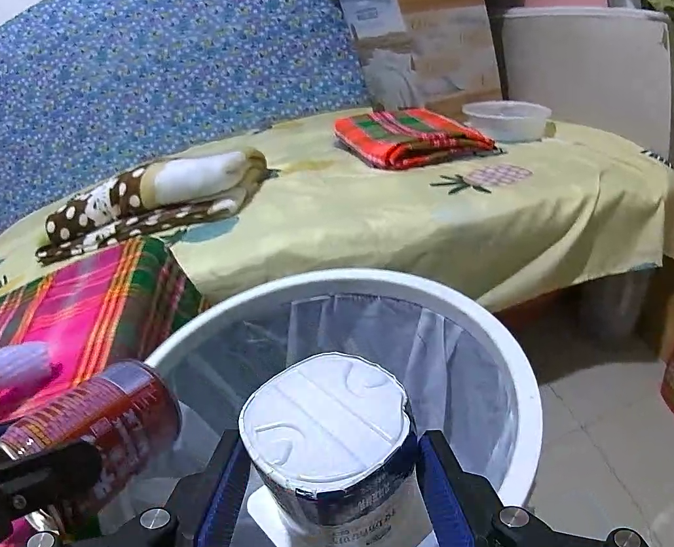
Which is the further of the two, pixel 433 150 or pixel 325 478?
pixel 433 150

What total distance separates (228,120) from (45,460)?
1.422m

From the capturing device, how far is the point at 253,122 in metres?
1.372

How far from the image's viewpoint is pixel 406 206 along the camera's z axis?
23.59 inches

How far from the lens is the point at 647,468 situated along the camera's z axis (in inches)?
21.21

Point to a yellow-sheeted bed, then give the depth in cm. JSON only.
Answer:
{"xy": [404, 214], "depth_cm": 57.9}

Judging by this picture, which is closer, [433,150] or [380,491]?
[380,491]

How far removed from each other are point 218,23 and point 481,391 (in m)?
1.427

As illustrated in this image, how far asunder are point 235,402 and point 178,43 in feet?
4.419

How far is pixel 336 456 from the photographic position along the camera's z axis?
3.68 inches

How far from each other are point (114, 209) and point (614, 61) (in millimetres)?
1143

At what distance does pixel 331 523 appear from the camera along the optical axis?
9.5 centimetres

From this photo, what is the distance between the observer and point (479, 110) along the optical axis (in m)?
1.006

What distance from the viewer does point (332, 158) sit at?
0.911 metres

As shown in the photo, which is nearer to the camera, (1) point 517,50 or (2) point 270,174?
(2) point 270,174

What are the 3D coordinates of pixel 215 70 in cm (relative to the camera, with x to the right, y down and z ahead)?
(-41.2, -72.7, 125.0)

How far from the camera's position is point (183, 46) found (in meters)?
1.176

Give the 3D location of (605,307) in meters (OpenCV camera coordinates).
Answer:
(0.604, 0.050, 0.764)

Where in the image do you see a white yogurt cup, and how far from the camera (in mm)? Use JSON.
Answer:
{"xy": [331, 450], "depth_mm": 95}
